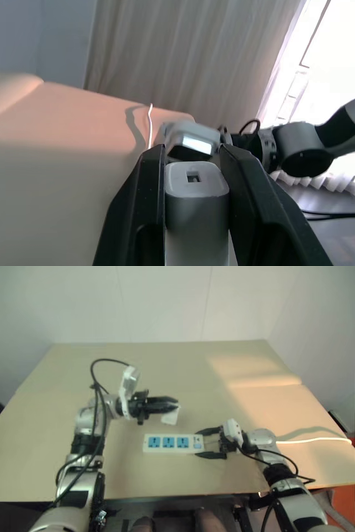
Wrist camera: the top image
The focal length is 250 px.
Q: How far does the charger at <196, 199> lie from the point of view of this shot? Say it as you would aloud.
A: Eight centimetres.
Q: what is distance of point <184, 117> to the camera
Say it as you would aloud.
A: Seventy centimetres.
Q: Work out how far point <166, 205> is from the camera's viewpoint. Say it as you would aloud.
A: Eight centimetres.
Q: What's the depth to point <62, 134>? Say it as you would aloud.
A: Forty-three centimetres.
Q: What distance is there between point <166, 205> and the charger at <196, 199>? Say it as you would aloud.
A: One centimetre.
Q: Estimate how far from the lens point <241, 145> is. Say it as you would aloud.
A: Thirty-six centimetres.
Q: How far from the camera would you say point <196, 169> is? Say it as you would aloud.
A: Nine centimetres.
